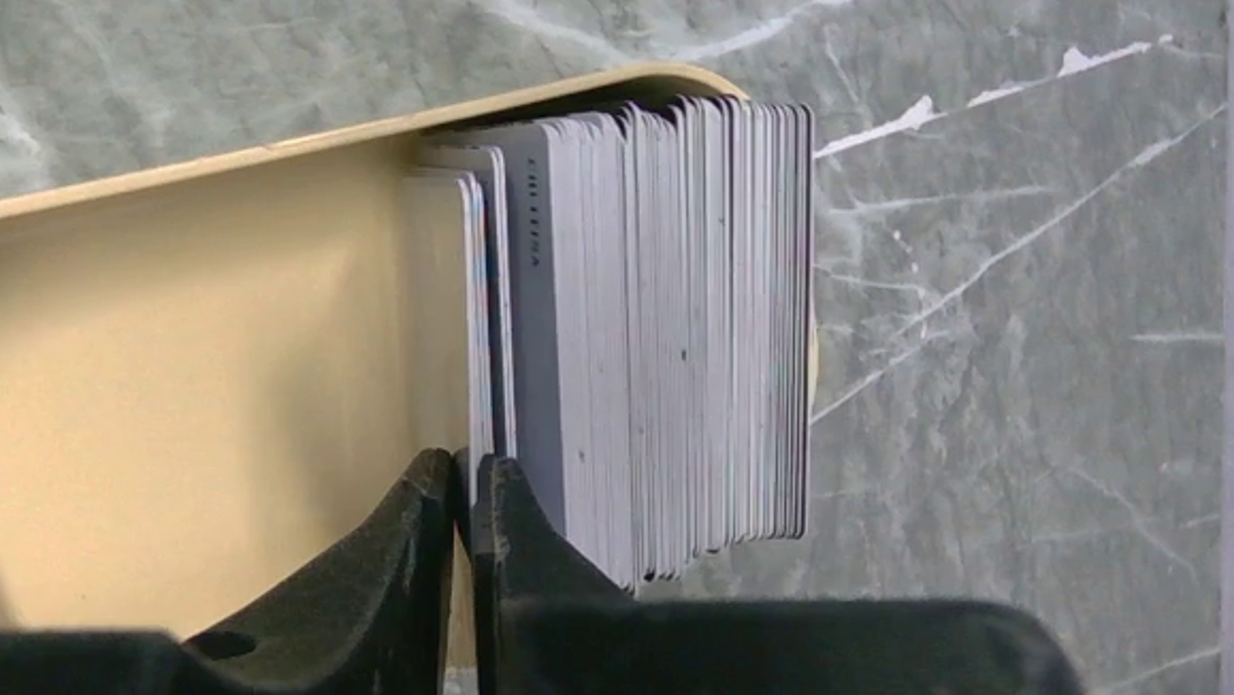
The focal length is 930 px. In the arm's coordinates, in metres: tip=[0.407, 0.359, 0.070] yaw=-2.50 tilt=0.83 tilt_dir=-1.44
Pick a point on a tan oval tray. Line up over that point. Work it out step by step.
Tan oval tray: pixel (58, 427)
Spot straight below the gripper: (353, 405)
Error right in the picture ≈ -0.058 m
Error up in the picture ≈ 0.002 m
Picture right, in the arm's axes = (cos(yaw), sin(yaw)) = (cos(-2.50), sin(-2.50)) = (-0.801, -0.598)
Picture up, in the arm's axes = (-sin(yaw), cos(yaw)) = (0.598, -0.801)
Move = error right × picture right + error up × picture up = -0.058 × (-0.801, -0.598) + 0.002 × (0.598, -0.801) = (0.048, 0.033) m
New position = tip + move = (0.407, 0.359) + (0.048, 0.033) = (0.455, 0.392) m
Length of the move = √(0.048² + 0.033²) = 0.058 m
Lined up already (within 0.02 m)? 0.058 ≥ 0.02, so no
